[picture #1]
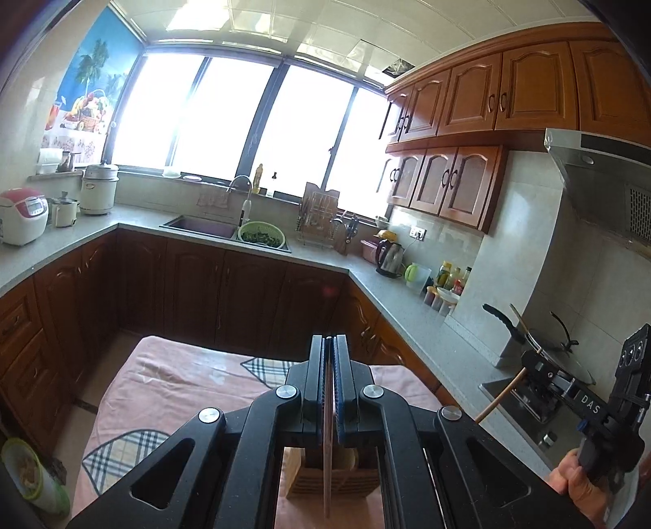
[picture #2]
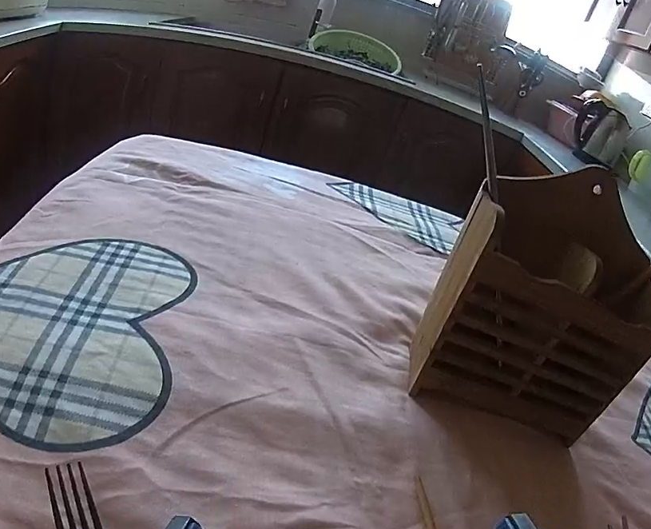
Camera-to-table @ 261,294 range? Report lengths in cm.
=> It's roughly 36.5 centimeters from the lens.
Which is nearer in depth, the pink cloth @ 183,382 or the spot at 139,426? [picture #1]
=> Looks like the spot at 139,426.
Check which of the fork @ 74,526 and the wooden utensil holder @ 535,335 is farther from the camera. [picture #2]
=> Looks like the wooden utensil holder.
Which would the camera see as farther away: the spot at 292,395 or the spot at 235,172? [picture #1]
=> I'd go with the spot at 235,172.
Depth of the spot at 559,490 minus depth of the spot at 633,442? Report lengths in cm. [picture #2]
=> I'd say -7.4 centimeters.
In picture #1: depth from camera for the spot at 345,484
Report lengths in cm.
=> Somewhere near 24.6 centimeters.
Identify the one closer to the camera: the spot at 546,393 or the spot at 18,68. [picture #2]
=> The spot at 546,393, it seems.
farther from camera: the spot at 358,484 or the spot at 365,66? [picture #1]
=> Probably the spot at 365,66.
